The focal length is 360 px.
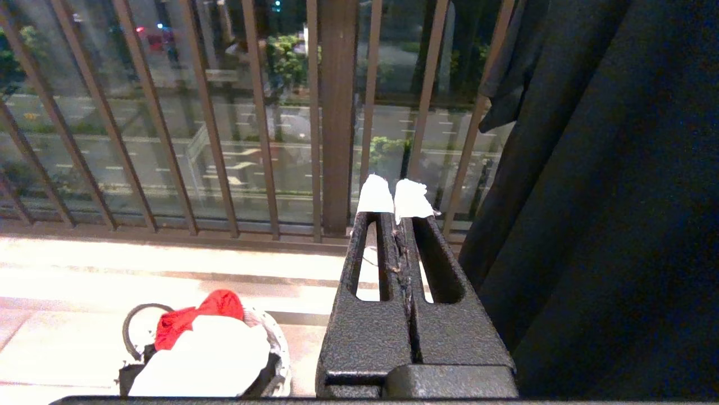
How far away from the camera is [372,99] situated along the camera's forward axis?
83.0 cm

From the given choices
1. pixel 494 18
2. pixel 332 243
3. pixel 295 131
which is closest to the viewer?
pixel 494 18

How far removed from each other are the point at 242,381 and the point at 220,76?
0.650m

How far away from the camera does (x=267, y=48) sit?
2.562ft

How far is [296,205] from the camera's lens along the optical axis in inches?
42.95

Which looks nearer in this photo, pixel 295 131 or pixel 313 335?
pixel 295 131

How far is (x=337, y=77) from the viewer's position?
0.810 meters

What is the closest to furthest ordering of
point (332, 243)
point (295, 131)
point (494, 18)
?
point (494, 18), point (295, 131), point (332, 243)

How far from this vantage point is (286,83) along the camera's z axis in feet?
2.729

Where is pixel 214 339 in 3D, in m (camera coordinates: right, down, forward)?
(-0.309, 0.286, 0.767)

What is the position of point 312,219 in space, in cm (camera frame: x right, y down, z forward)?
(-15.1, 5.0, 112.2)

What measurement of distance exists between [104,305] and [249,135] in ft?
2.791

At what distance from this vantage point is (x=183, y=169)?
100.1 centimetres

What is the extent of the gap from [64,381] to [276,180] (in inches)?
35.36

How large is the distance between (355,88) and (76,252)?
39.33 inches

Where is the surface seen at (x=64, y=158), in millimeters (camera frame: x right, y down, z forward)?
(-803, -119, 985)

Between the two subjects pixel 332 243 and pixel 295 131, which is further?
pixel 332 243

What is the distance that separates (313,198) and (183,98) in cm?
40.5

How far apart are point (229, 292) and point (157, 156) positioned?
0.411m

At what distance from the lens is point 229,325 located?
80.1cm

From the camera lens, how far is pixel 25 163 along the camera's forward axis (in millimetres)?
996

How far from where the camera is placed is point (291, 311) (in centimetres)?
122.7
